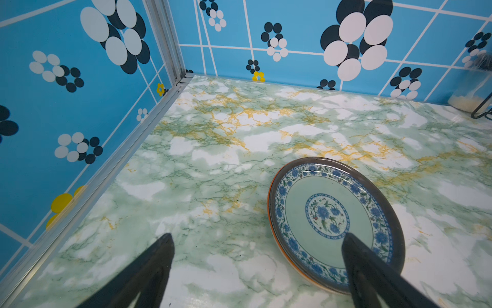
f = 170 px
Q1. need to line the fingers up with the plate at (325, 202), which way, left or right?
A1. right

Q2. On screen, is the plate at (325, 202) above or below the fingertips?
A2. above

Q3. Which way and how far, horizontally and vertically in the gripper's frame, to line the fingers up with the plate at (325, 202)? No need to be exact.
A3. 0.09 m right and 0.08 m down

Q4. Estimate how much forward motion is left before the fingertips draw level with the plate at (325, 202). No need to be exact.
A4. approximately 0.11 m

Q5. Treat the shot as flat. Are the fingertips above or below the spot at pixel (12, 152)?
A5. below

